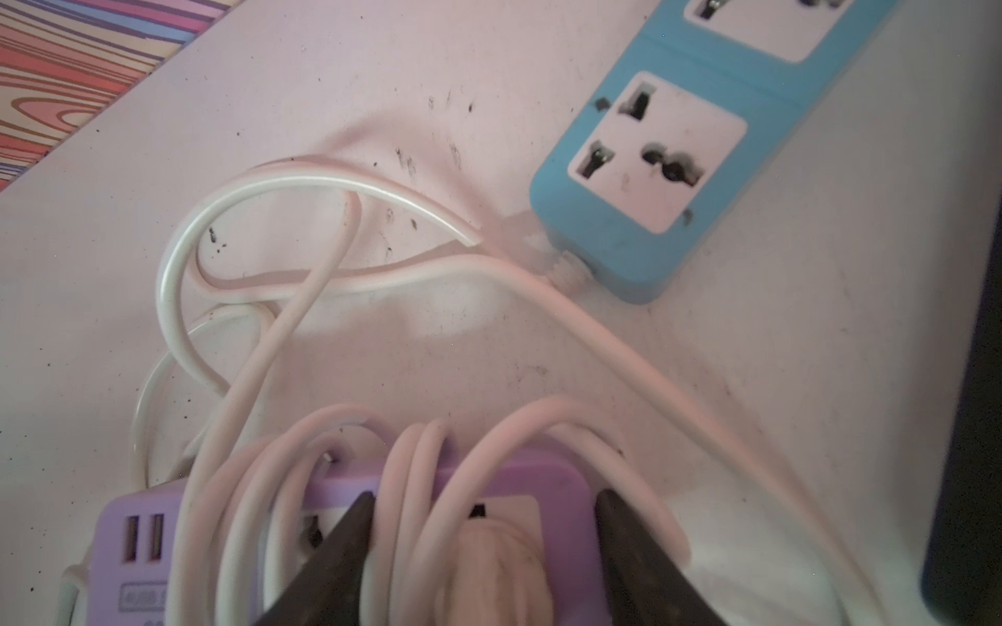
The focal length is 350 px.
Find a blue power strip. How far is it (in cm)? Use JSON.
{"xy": [767, 87], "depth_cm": 9.9}
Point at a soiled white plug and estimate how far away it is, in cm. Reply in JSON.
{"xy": [496, 590], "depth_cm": 7.3}
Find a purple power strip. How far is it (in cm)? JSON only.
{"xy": [127, 598], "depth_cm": 10.9}
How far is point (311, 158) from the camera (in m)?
0.195
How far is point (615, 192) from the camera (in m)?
0.109
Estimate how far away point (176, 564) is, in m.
0.090
